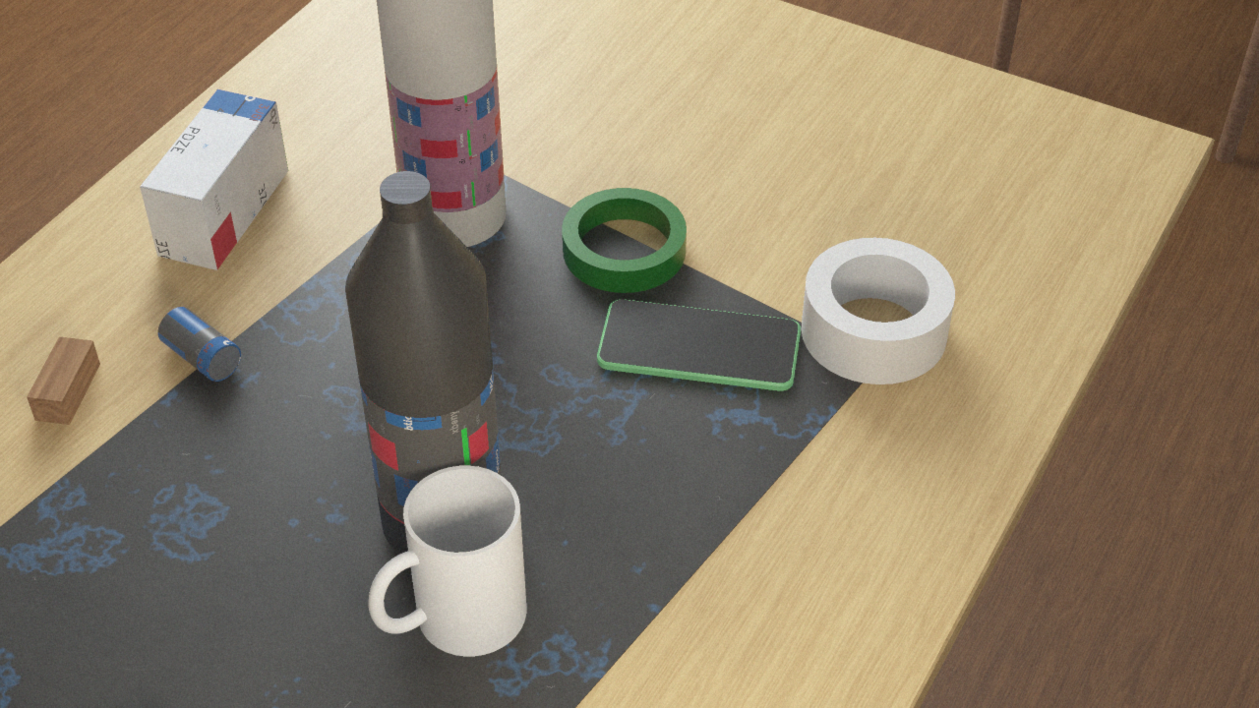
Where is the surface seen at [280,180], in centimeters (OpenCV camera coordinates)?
(-30.1, -15.0, 154.6)

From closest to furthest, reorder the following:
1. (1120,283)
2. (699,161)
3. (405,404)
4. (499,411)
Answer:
1. (405,404)
2. (499,411)
3. (1120,283)
4. (699,161)

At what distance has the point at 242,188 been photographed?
147.8 cm

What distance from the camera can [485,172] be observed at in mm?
1446

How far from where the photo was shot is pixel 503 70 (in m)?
1.658

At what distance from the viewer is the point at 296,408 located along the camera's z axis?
1.362m

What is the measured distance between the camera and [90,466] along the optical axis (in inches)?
52.02

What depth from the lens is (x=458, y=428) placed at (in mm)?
1164

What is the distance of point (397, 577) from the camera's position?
1.251 meters

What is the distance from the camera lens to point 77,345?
1.373 metres

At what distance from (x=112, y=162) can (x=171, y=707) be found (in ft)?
5.748

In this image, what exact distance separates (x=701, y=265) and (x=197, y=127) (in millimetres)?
431

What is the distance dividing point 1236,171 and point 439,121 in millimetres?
1751

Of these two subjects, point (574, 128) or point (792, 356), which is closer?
point (792, 356)

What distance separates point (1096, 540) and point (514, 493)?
1292mm

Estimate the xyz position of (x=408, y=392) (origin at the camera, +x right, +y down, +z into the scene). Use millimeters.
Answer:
(-139, 25, 1131)

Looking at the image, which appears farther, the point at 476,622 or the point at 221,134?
the point at 221,134
